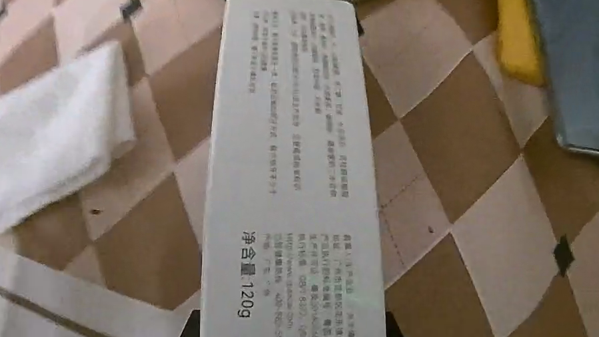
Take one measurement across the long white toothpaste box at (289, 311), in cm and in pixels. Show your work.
True size ≈ 4.6 cm
Opposite edges: (201, 313), (385, 310)
Size in the image = √((385 - 201)² + (313 - 310)²) = 184 px
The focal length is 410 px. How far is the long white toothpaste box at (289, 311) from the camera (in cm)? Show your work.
Depth = focal length · true size / size in the image = 410 · 4.6 / 184 = 10.2 cm
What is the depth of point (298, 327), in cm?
9.9
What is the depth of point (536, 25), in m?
0.17
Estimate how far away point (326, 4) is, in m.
0.13
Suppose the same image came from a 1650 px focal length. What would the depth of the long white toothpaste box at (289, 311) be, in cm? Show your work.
Depth = focal length · true size / size in the image = 1650 · 4.6 / 184 = 41.2 cm
